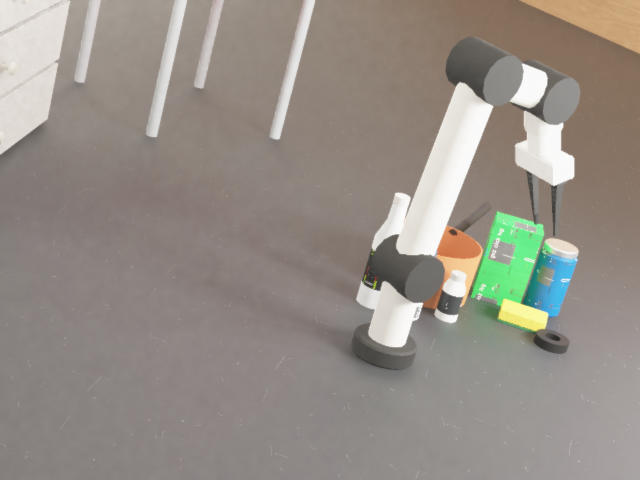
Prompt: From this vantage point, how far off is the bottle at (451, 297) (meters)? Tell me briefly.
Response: 2.64 m.

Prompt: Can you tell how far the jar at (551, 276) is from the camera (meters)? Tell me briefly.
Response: 2.77 m.

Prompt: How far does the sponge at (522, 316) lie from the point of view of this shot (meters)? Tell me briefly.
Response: I'd say 2.71 m.

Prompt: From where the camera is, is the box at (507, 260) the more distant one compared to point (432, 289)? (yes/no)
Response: Yes

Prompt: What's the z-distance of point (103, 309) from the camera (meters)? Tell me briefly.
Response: It's 2.32 m away.

